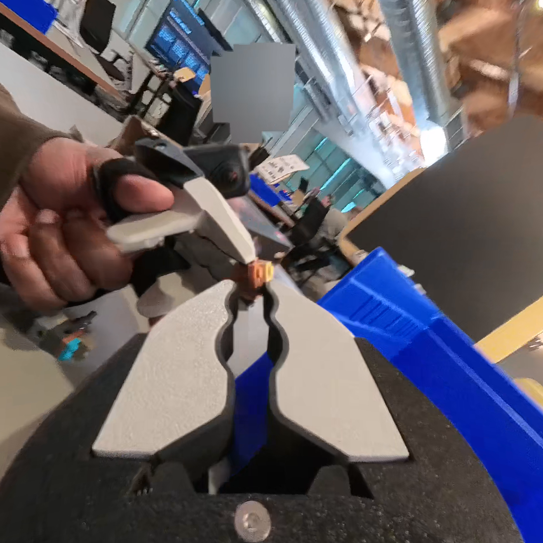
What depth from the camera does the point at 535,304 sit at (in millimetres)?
489

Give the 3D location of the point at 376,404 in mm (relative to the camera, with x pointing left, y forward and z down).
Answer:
(-25, 73, 32)

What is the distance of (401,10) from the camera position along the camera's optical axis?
3.049 m

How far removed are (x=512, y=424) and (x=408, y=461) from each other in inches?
15.35

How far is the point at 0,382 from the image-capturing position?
0.497ft

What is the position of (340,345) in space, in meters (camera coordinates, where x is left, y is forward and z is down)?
(-0.020, 0.092, 0.023)

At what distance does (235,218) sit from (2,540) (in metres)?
0.137

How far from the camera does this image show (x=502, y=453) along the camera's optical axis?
1.109 ft

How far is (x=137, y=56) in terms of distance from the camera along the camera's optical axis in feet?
14.988

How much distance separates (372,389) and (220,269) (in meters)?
0.126

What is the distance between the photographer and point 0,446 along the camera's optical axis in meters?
0.130

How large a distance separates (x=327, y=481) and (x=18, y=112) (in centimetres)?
25.4

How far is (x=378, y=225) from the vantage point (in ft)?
2.035

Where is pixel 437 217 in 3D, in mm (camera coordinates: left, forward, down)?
(-292, 592, -89)

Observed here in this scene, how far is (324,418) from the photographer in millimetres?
69

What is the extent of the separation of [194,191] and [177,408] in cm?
11.7

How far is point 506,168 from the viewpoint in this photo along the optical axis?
61.1cm
